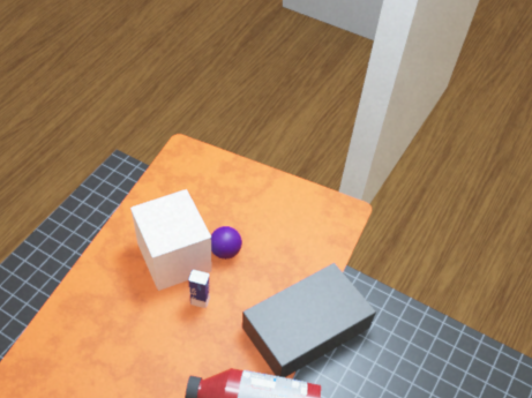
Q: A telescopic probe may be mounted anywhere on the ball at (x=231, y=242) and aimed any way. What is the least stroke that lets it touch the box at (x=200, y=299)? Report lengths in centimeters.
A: 5.3 centimeters.
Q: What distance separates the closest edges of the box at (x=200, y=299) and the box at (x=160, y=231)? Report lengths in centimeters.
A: 2.3 centimeters.
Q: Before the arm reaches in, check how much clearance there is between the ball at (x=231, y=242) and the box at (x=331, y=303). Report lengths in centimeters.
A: 8.4 centimeters.
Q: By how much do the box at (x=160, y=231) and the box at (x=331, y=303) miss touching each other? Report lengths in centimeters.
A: 8.8 centimeters.
